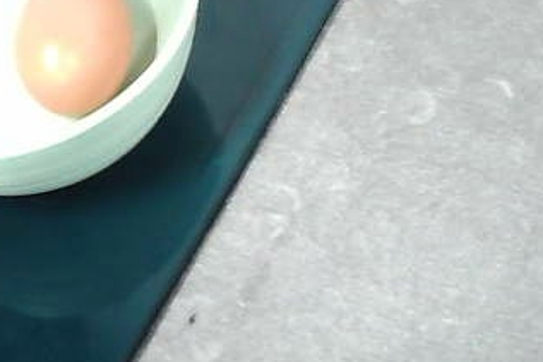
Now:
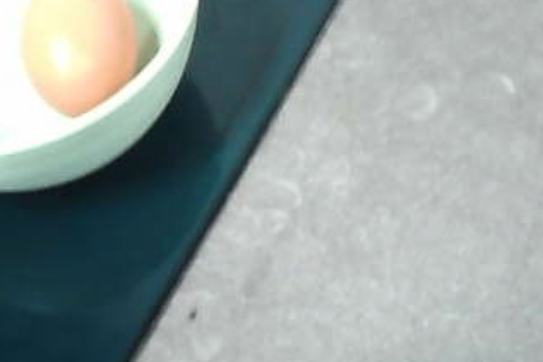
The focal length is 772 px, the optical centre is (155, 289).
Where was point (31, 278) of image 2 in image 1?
[30, 282]
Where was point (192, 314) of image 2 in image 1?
[191, 319]
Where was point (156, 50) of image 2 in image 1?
[156, 52]
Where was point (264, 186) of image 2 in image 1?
[263, 190]
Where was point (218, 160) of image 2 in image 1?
[217, 164]
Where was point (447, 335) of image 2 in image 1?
[446, 339]
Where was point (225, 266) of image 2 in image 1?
[224, 270]
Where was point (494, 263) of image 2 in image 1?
[493, 267]
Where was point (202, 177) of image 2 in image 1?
[202, 181]
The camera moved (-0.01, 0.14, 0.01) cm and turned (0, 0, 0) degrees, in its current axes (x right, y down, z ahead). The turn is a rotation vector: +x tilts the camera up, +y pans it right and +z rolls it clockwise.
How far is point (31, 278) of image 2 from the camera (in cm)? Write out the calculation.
Same point in image 1: (30, 282)
Lens distortion: small
With the camera's turn undone = (30, 282) rotated by (0, 0, 0) degrees = (30, 282)
Parallax in y = 282 − 278 = 4 px, too small to triangulate
Depth by eye ≈ 27.6 cm
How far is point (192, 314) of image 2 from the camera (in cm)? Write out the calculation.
Same point in image 1: (191, 319)
Lens distortion: small
With the camera's turn undone = (191, 319) rotated by (0, 0, 0) degrees = (191, 319)
Parallax in y = 319 − 314 = 5 px, too small to triangulate
Depth by eye ≈ 26.4 cm
